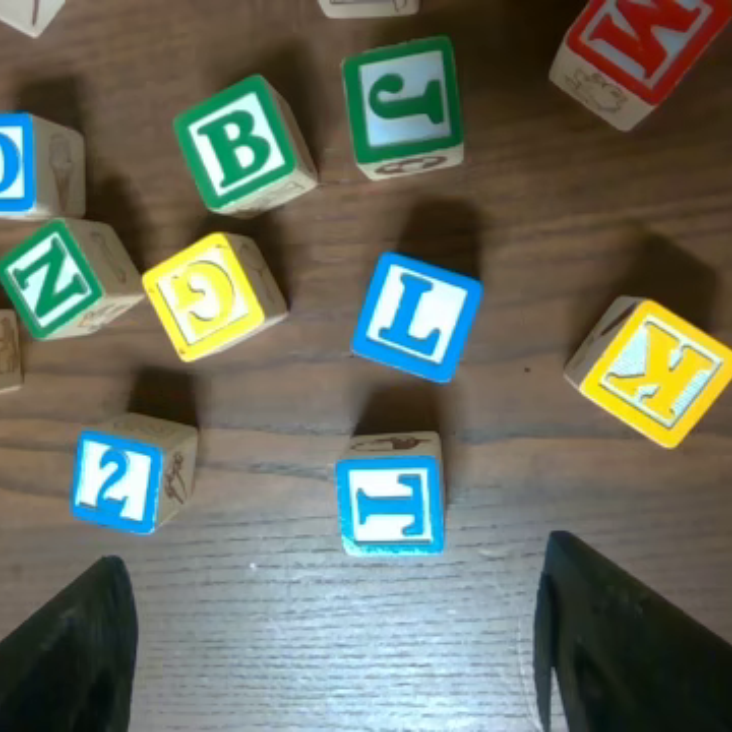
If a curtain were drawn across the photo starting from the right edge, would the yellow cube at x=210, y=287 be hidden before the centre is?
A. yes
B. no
B.

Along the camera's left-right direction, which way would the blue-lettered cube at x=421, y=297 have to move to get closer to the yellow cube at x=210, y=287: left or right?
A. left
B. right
A.

